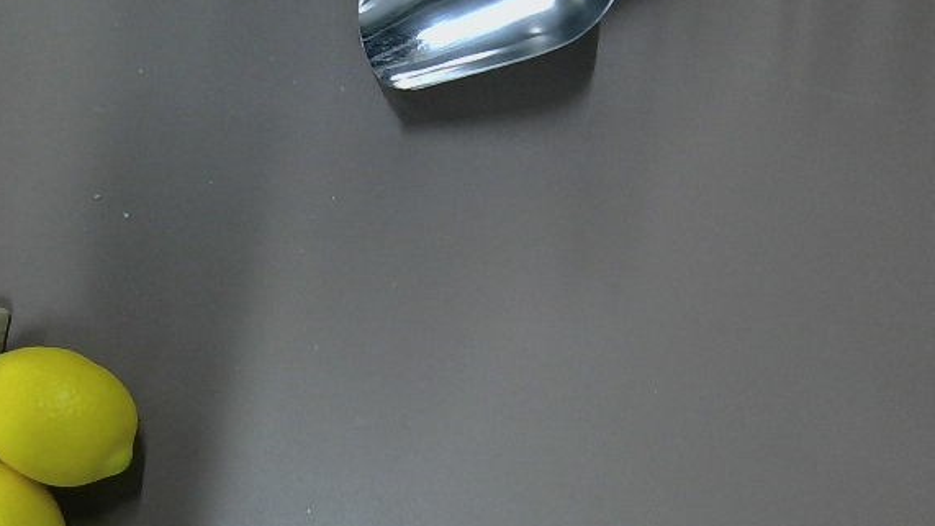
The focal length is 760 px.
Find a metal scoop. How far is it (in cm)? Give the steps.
Position in the image: (449, 13)
Edge pixels: (359, 18), (600, 18)
Size in the image = 600 − 359 = 241 px
Actual size ≈ 13.2 cm
Depth = focal length × actual size / size in the image = 760 × 13.2 / 241 = 41.6 cm
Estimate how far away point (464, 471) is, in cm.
44.0
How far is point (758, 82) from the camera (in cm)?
44.7
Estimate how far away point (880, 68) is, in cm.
45.0
